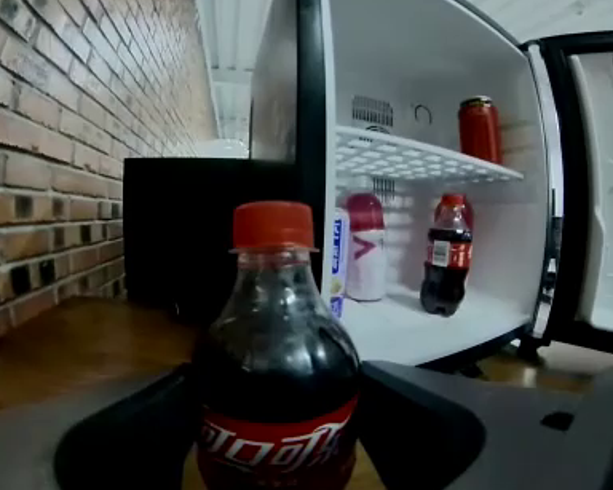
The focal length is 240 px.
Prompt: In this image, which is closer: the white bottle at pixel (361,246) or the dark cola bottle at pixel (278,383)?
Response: It's the dark cola bottle.

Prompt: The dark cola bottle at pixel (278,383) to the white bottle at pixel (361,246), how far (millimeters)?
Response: Around 277mm, point to point.

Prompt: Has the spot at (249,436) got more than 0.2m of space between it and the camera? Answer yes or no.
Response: No.

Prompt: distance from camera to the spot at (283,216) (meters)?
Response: Maybe 0.101m.

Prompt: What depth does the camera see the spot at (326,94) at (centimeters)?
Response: Roughly 15.7cm from the viewpoint.

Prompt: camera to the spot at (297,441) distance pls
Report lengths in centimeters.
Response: Roughly 8.3cm.

